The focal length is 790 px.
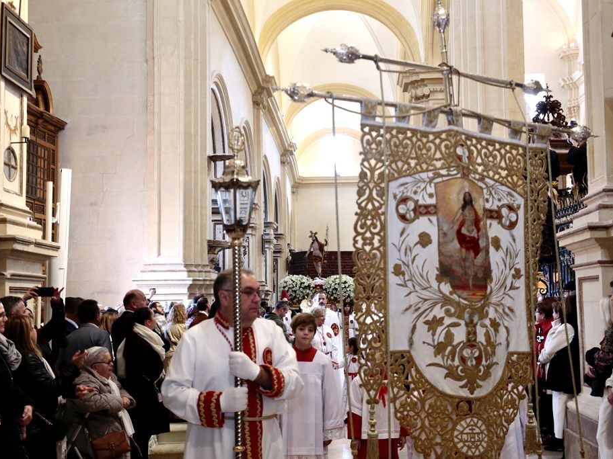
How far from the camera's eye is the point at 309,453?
5.66m

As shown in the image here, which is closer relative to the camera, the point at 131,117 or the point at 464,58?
the point at 464,58

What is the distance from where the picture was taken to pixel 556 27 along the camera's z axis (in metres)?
24.8

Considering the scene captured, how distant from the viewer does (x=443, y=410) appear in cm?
400

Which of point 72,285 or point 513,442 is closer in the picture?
point 513,442

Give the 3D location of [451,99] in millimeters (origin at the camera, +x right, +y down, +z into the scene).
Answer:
(779, -699, 4218)

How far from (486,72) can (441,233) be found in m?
7.31

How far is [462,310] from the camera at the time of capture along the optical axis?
409 centimetres

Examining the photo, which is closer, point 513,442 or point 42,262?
point 513,442

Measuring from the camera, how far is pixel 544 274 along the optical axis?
473 inches

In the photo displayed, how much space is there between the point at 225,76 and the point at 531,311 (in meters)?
15.5

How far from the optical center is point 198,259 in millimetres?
14076

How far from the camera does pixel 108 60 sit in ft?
44.0

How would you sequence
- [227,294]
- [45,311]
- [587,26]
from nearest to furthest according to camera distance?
[227,294]
[587,26]
[45,311]

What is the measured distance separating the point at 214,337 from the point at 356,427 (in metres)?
2.60

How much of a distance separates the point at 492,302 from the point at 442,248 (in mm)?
402

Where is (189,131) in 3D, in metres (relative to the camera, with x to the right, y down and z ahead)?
(-2.04, -1.71, 13.73)

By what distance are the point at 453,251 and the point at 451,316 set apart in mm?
336

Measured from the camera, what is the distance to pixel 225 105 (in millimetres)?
19132

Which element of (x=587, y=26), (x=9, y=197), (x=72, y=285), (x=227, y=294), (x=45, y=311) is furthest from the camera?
(x=72, y=285)

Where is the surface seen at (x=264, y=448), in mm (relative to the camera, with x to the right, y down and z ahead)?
(-220, 1155, 4139)

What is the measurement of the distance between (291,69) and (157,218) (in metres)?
20.9

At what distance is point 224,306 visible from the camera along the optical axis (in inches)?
164
